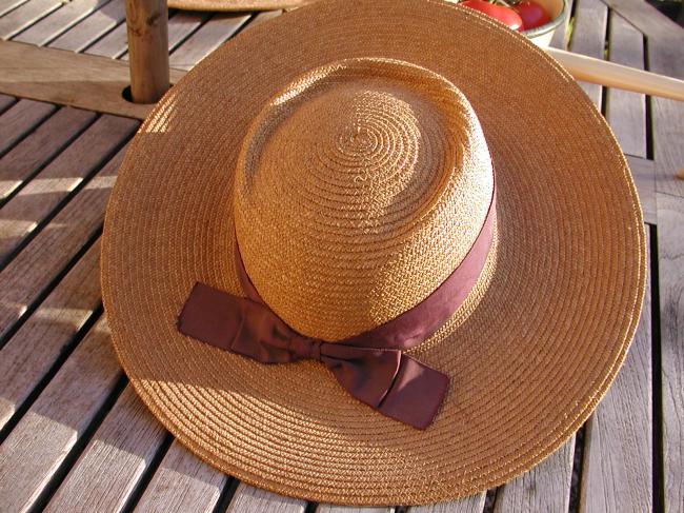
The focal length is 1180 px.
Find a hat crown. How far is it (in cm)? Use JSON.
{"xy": [359, 193], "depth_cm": 72.5}
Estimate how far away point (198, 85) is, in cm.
86.4
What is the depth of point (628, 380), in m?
0.871
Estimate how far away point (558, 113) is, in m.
0.823
